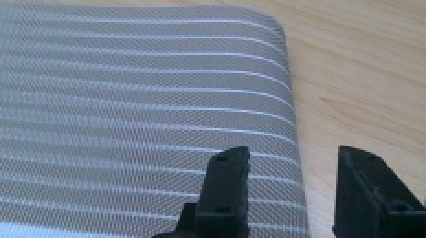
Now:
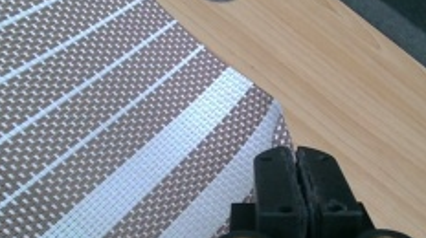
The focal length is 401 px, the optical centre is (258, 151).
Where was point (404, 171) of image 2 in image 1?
[388, 49]
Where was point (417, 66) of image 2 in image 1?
out of view
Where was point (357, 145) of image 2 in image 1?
[336, 39]
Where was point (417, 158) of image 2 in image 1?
[399, 35]
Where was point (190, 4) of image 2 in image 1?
out of view
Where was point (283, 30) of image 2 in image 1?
out of view
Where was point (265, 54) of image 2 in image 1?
out of view
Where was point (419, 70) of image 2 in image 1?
out of view
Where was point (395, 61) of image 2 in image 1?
out of view
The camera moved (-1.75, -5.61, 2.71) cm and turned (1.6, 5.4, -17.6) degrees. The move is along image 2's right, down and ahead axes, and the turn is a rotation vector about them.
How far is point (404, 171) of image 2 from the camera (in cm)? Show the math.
Match in image 1: (388, 49)
Lens distortion: small
With the camera's turn undone = (388, 49) rotated by (-1.6, -5.4, 17.6) degrees = (369, 100)
Parallax in y = 100 - 171 = -71 px
Pixels from centre = 100 - 151 = -51 px
Depth = (focal length × move down - pixels from centre × move ahead) / parallax = (401 × (-5.61) - (-51) × 2.71) / (-71) = (-2249.61 - (-138.21)) / (-71) = -2111.4 / (-71) = 29.7 cm
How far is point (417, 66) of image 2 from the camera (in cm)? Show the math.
Match in image 1: out of view, so can't triangulate
Estimated depth ≈ 36.1 cm
